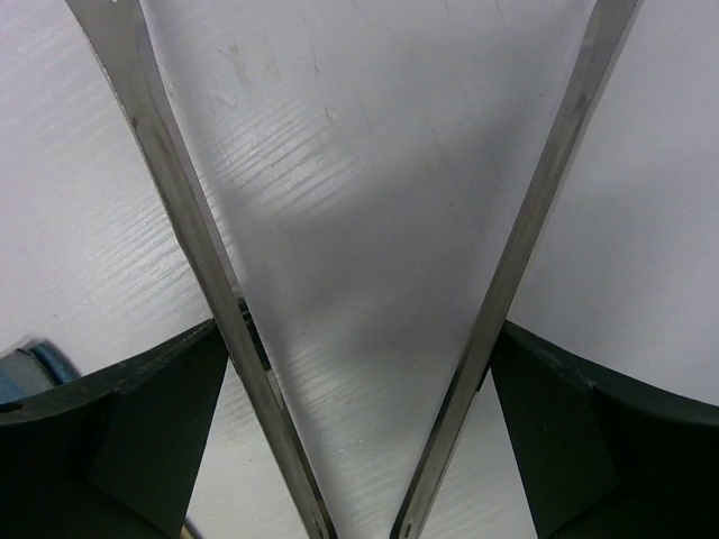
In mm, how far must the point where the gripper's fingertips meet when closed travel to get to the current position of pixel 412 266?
28

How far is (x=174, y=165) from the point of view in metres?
0.137

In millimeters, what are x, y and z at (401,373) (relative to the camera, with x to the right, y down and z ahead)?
(16, 37, 156)

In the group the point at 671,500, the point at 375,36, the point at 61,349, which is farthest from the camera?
the point at 61,349

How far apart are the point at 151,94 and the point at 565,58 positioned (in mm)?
124

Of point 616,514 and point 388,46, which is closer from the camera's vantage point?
point 616,514

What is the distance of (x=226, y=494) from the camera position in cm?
16.9

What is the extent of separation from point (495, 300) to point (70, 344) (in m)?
0.147

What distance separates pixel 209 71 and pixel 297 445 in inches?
5.11

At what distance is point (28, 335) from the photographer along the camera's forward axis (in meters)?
0.151

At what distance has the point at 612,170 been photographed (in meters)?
0.138

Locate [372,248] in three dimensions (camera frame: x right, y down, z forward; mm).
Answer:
(5, -6, 144)

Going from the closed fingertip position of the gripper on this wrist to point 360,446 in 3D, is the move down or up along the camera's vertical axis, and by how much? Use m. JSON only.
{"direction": "down", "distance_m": 0.045}

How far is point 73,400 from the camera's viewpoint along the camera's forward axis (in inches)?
3.15

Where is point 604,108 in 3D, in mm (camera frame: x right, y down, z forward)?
(76, -49, 134)

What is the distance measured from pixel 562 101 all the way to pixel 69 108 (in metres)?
0.150

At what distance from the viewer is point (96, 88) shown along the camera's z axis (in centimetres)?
13.1

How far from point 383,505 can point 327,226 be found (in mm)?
111

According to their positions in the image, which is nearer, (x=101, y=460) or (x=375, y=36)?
(x=101, y=460)

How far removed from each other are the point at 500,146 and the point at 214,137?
0.088 meters

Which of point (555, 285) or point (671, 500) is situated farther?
point (555, 285)

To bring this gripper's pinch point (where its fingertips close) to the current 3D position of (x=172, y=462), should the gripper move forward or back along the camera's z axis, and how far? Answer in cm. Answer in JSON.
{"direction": "back", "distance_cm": 4.0}

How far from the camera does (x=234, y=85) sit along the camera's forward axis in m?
0.132

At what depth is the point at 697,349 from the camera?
0.505 ft

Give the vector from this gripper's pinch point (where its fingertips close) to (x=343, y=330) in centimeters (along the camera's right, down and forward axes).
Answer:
(-0.4, 0.1, 0.3)

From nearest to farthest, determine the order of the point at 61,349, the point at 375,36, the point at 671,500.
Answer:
the point at 671,500 < the point at 375,36 < the point at 61,349

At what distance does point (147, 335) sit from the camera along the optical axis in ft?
0.498
